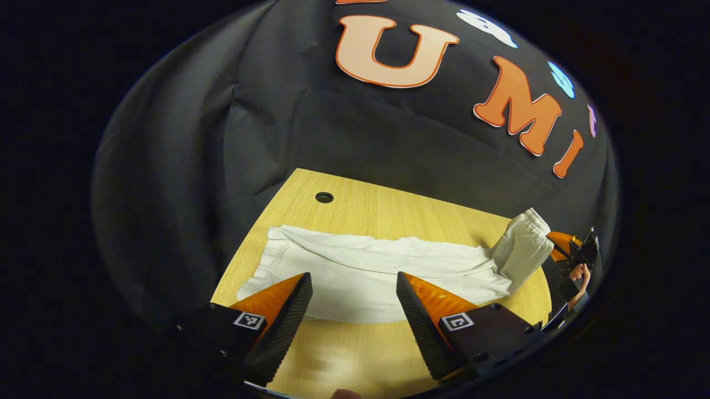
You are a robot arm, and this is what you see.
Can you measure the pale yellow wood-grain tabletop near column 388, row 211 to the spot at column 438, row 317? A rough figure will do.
around 49 cm
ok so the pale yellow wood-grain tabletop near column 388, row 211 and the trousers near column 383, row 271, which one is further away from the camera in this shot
the pale yellow wood-grain tabletop
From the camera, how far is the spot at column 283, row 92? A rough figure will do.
around 39 cm
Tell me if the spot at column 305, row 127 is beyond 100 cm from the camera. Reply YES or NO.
NO
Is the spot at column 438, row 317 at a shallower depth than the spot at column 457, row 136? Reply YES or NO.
YES
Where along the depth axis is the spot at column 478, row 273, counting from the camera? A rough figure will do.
around 38 cm
